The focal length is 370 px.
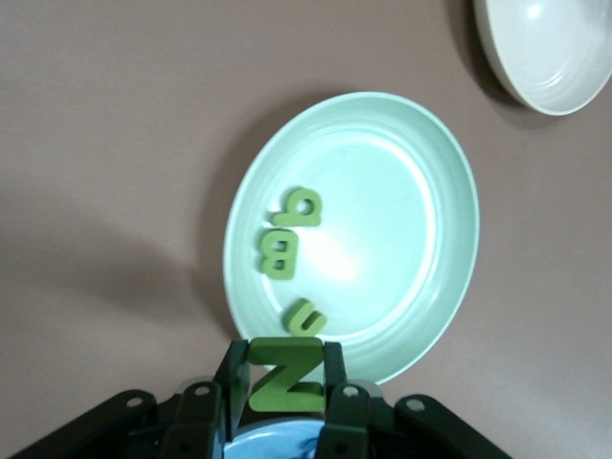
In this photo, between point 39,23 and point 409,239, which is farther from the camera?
point 409,239

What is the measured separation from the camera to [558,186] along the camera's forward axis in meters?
0.373

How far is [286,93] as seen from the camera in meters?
0.229

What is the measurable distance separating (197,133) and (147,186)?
0.041 metres

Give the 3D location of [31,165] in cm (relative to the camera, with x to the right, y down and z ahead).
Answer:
(-13.4, -3.3, 17.7)

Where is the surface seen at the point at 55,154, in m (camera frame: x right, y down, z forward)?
(-0.124, -0.039, 0.180)

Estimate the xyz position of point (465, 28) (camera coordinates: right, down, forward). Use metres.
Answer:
(0.121, -0.160, 0.285)

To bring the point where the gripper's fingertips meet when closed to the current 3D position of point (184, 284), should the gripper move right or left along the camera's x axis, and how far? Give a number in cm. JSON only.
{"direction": "left", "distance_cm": 6.3}

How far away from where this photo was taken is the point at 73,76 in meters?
0.179

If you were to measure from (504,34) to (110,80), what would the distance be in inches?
11.71

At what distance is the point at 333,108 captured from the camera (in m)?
0.222

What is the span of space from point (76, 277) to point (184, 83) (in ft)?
0.388

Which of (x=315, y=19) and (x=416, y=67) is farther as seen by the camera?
(x=416, y=67)

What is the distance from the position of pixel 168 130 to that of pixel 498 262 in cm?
30.6

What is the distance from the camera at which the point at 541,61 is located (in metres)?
0.325

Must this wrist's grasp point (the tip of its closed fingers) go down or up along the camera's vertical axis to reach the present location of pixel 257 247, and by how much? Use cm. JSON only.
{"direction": "up", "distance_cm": 5.4}

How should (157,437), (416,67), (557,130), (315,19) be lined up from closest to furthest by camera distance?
(157,437), (315,19), (416,67), (557,130)

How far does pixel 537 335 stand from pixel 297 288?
30.3 cm

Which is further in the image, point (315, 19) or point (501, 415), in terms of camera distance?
point (501, 415)

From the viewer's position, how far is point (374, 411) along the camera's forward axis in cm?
11.4

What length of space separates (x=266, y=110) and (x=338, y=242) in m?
0.100

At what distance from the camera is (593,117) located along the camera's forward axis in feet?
1.254

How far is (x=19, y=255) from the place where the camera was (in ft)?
0.591

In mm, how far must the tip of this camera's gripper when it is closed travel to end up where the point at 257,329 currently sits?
69

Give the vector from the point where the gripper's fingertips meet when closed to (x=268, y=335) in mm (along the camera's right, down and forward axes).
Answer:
(-16, 3, 74)

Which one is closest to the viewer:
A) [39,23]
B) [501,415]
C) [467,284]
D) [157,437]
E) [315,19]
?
[157,437]

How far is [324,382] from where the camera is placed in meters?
0.129
